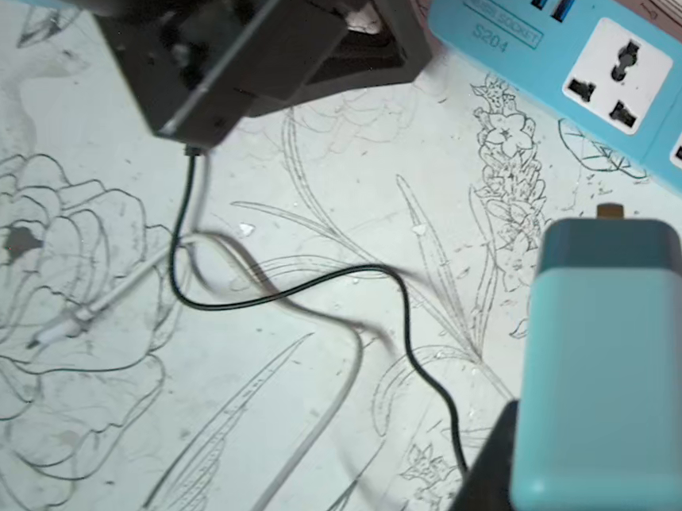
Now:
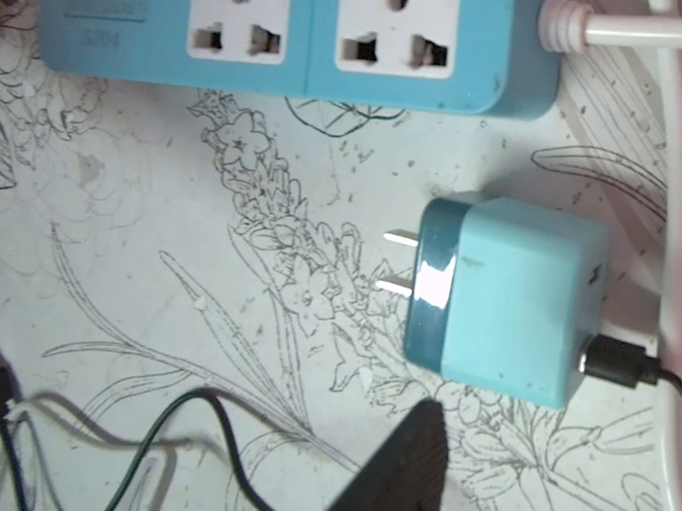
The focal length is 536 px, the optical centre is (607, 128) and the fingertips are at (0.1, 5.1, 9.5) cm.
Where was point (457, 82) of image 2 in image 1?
out of view
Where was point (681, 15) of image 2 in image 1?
out of view
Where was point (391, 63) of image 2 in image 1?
out of view
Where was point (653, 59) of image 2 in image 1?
out of view
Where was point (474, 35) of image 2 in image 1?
out of view
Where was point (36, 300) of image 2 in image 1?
[246, 156]
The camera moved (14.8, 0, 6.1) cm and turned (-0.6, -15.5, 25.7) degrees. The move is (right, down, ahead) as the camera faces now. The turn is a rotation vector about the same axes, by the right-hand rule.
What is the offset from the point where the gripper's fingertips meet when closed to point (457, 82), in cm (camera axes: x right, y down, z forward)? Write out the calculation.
In image 1: out of view, so can't triangulate
Depth: about 12.7 cm
Right of the camera = (x - centre x) * depth / focal length = (457 - 607) * 12.7 / 536 = -3.6 cm
Down from the camera = (y - centre y) * depth / focal length = (82 - 128) * 12.7 / 536 = -1.1 cm
Offset = (right, down, depth) - fingertips = (-3.6, -1.1, 12.7) - (0.1, 5.1, 9.5) = (-3.7, -6.2, 3.2) cm
If I closed now, would that point be between the fingertips? no
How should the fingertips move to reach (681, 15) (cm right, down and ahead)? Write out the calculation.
In image 1: out of view, so can't triangulate
Depth: about 14.2 cm
Right of the camera: about 2.0 cm
Down from the camera: about -2.8 cm
Offset = (right, down, depth) - fingertips = (2.0, -2.8, 14.2) - (0.1, 5.1, 9.5) = (1.9, -7.9, 4.7) cm
If I closed now, would that point be between the fingertips? no
